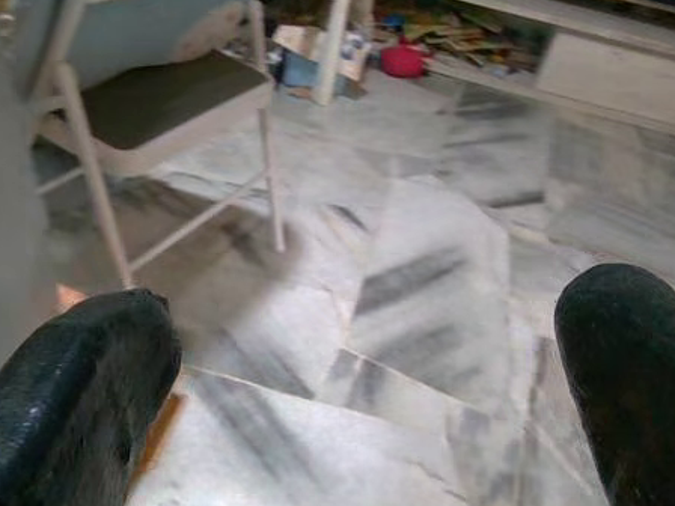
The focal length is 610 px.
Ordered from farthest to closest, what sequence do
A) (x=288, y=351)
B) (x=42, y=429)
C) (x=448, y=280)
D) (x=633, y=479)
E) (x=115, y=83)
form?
1. (x=448, y=280)
2. (x=288, y=351)
3. (x=115, y=83)
4. (x=633, y=479)
5. (x=42, y=429)

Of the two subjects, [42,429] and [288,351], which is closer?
[42,429]

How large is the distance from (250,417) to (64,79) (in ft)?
1.866

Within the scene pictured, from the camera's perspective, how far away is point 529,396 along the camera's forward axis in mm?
1116

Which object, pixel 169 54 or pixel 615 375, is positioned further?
pixel 169 54

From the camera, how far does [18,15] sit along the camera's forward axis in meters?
0.654

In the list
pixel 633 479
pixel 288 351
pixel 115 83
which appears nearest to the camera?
pixel 633 479

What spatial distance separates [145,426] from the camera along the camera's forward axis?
8.9 centimetres

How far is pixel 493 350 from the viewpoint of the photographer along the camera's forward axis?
1191 mm

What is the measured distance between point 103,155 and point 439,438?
0.683 meters

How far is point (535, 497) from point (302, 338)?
47.1 cm

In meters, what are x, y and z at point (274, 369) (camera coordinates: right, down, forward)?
(-0.110, 0.205, 1.059)

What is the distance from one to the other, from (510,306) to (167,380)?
1266mm

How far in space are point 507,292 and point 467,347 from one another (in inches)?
8.22

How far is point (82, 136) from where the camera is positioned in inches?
30.78

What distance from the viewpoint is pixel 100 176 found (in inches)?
32.41

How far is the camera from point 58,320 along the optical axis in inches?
3.04

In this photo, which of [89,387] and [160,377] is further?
[160,377]

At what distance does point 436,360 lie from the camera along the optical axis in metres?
1.143

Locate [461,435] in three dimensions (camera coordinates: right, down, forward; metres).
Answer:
(0.207, 0.308, 1.022)

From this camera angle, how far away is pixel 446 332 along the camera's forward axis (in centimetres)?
120.5

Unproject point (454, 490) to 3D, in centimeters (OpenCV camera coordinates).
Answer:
(18.1, 37.0, 94.3)

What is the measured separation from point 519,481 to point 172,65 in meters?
0.872
